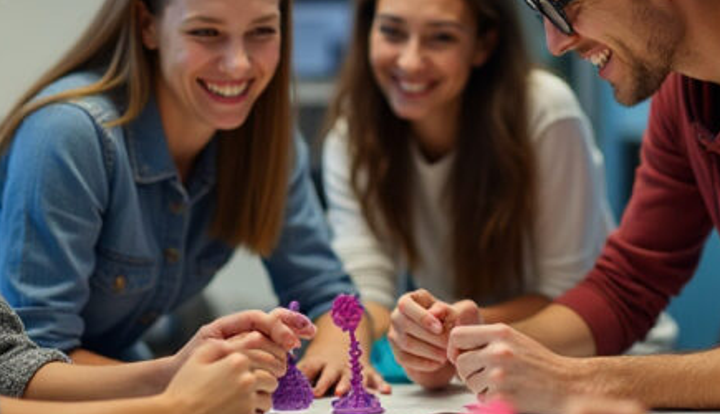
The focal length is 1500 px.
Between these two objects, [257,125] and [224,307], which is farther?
[224,307]

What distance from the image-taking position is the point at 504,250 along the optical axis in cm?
297

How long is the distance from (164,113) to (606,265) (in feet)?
2.59

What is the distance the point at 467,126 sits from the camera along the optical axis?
3.09 m

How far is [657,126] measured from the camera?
2.25m

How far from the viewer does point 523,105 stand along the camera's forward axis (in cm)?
305

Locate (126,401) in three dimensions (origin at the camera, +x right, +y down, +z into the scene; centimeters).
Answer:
(-25, 20, 159)

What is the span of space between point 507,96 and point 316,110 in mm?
2649

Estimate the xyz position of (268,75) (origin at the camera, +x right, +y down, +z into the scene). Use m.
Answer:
(-0.15, -0.22, 2.54)

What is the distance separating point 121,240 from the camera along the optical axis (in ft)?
7.97

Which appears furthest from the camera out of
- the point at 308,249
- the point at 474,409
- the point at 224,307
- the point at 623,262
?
the point at 224,307

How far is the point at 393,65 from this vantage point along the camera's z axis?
3055 mm

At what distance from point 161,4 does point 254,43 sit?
6.7 inches

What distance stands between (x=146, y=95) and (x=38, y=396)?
754 millimetres

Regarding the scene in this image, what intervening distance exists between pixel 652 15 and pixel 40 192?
0.95 metres

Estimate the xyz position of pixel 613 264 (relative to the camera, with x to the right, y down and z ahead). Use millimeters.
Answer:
(383, 86, 2266)

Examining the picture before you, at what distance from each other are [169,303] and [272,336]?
0.81 metres

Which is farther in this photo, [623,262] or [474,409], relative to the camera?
[623,262]

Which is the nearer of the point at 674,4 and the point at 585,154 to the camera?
the point at 674,4

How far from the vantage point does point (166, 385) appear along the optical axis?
1.85 m

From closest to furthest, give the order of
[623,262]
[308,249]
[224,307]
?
1. [623,262]
2. [308,249]
3. [224,307]

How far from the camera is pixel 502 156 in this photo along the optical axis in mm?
2999

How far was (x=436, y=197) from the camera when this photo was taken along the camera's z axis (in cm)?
312
